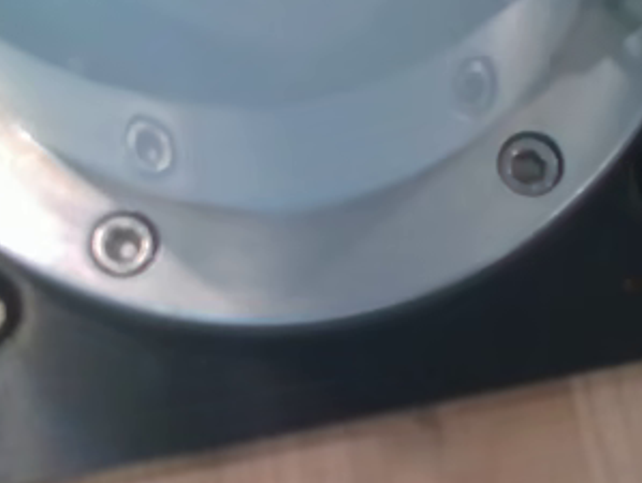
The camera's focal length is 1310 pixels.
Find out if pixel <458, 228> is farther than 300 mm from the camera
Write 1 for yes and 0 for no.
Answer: 0
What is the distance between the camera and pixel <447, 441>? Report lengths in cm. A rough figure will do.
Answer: 18 cm
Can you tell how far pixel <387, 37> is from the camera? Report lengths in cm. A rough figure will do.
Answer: 10 cm
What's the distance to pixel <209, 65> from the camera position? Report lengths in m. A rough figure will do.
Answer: 0.10 m
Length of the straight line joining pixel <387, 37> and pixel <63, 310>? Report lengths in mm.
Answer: 86 mm
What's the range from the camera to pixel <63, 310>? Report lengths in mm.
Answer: 172 mm
